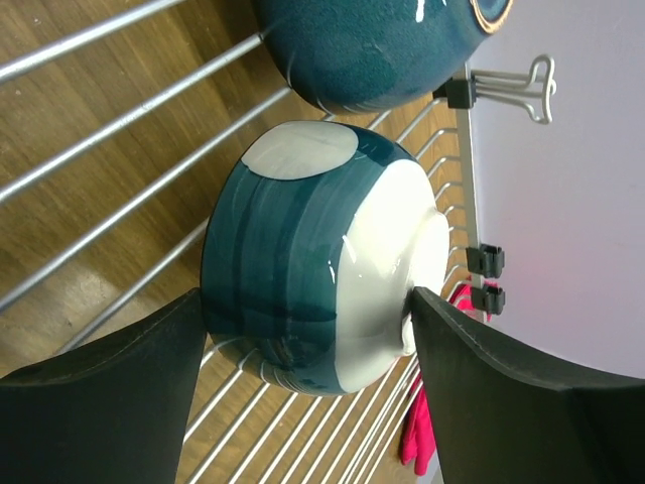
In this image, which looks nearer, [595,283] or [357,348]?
[357,348]

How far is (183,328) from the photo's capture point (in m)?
0.12

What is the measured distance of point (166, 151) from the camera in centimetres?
17.9

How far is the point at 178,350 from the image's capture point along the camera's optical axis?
116 mm

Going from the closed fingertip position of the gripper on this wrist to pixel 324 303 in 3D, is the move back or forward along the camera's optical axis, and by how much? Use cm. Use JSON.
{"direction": "back", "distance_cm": 2.8}

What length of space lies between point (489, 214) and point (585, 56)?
23.5 cm

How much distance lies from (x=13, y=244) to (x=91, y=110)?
0.06 metres

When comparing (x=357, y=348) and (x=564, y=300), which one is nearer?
(x=357, y=348)

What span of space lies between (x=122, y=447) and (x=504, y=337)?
0.09m

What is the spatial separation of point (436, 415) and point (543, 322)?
25.38 inches

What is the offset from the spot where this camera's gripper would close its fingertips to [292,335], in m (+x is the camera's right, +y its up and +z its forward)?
(-0.004, -0.009, -0.024)

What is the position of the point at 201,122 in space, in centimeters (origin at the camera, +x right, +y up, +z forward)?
(-6.0, 5.8, 18.9)

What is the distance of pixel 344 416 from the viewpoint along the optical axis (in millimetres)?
368

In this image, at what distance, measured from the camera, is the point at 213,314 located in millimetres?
136

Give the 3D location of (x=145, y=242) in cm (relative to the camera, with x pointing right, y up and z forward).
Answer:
(-8.2, 0.1, 18.1)

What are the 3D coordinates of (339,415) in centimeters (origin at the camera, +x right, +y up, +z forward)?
(1.3, -15.8, 36.2)

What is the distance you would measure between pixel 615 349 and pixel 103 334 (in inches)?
28.01

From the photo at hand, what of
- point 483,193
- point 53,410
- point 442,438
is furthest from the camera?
point 483,193

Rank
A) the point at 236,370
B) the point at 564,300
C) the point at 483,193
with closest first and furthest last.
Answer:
the point at 236,370, the point at 483,193, the point at 564,300

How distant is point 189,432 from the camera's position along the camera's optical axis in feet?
0.73

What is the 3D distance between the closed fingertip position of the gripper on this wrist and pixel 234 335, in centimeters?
3.1

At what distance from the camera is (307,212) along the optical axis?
0.402 feet

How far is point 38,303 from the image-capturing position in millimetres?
152

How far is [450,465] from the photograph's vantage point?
10.0cm

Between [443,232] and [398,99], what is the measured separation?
0.06m

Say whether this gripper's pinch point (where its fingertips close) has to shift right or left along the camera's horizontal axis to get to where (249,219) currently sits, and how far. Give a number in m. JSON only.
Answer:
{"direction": "left", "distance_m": 0.018}

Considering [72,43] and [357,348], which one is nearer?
[72,43]
